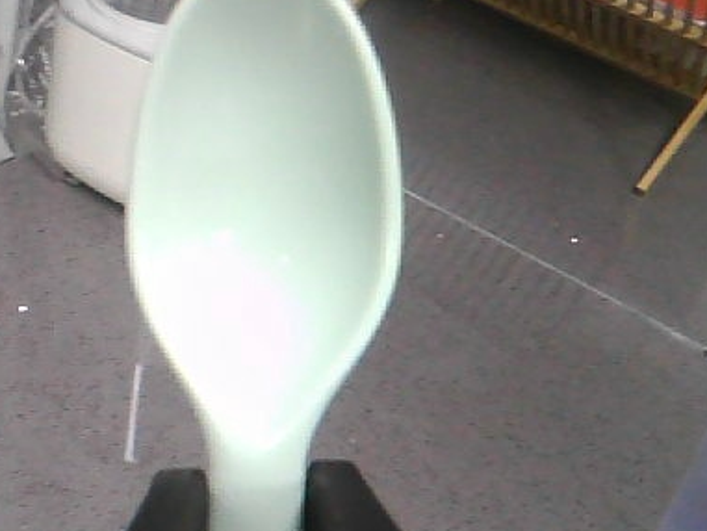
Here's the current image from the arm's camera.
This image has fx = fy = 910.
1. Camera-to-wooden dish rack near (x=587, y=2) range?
~45.9 inches
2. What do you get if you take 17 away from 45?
It's 28.
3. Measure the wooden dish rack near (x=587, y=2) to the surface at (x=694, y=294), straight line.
~16.1 inches
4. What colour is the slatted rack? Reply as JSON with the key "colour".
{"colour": "light brown"}
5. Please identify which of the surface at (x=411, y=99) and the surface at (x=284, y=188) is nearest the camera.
the surface at (x=284, y=188)
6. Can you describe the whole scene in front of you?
A pale spoon is held upright between the dark tips of my gripper, close to the camera. Behind it is a speckled grey surface with a thin pale line running across it. A rounded white object stands at the upper left, and part of a slatted wooden rack shows at the upper right.
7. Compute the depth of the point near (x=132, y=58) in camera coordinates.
~28.8 inches
